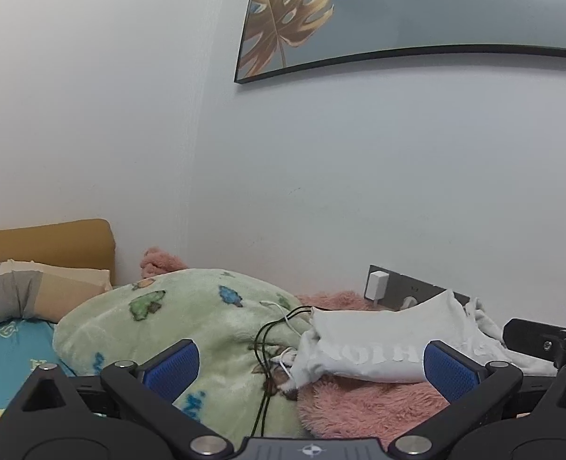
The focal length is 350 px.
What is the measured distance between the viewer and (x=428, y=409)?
357 millimetres

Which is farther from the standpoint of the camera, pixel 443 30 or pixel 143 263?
pixel 143 263

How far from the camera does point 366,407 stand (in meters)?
0.394

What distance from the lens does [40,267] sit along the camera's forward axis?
868 mm

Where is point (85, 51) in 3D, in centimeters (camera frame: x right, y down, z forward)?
(-78.5, -71.5, 108.6)

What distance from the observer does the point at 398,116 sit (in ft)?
2.458

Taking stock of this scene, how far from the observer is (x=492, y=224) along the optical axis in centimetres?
59.6

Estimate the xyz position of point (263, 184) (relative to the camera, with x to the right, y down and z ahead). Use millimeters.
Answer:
(-62, -145, 1110)

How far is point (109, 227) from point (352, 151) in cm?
98.0

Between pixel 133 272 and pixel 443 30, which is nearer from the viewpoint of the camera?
pixel 443 30

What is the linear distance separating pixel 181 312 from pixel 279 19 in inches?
37.18

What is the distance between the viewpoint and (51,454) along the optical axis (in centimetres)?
4.6

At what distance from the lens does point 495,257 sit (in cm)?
59.1

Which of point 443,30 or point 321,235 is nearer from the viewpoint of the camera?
point 443,30

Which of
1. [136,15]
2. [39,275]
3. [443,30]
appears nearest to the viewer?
[443,30]

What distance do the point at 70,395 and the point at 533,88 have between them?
0.770m

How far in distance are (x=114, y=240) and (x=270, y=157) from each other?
69.8 cm

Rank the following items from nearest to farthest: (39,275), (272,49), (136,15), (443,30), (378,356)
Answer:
1. (378,356)
2. (443,30)
3. (39,275)
4. (272,49)
5. (136,15)

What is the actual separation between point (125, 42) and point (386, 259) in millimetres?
1295

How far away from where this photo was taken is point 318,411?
0.417 meters

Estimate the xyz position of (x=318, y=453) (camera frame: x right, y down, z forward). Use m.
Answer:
(0.006, 0.041, 0.055)

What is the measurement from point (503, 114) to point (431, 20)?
27.9cm

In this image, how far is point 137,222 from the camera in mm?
1389
